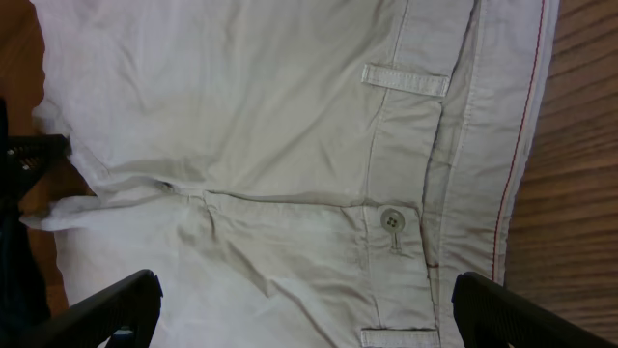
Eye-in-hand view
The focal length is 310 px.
**find the forward offset of the button near <392, 221> from the fingertips along the approach axis
Report lengths in meters.**
0.125

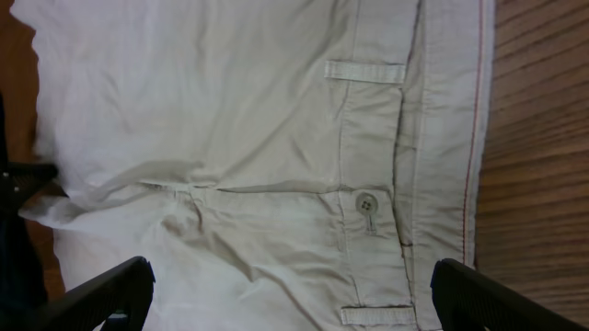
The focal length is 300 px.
**find the forward offset of the button near <367, 204> from the fingertips along the approach axis
Report lengths in meters.**
0.127

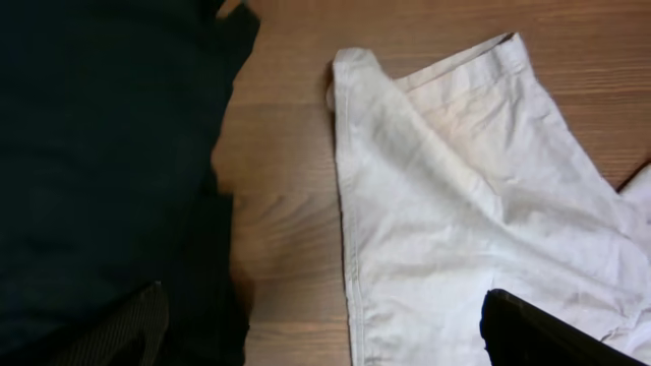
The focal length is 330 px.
**find the forward offset of the black garment near <102, 153> from the fingertips along the approach axis
Report lengths in meters.**
0.200

